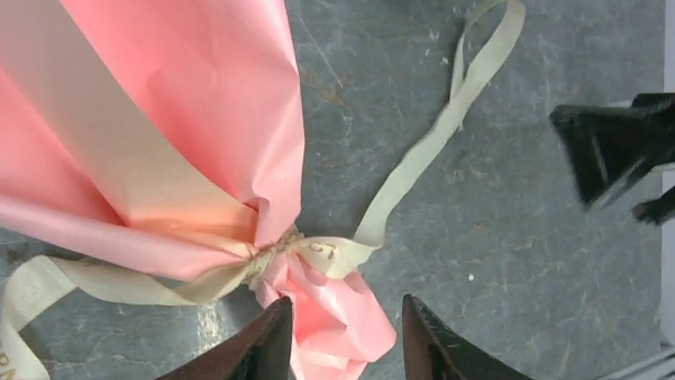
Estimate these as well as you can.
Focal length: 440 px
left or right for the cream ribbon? left
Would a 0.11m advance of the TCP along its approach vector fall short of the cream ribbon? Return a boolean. False
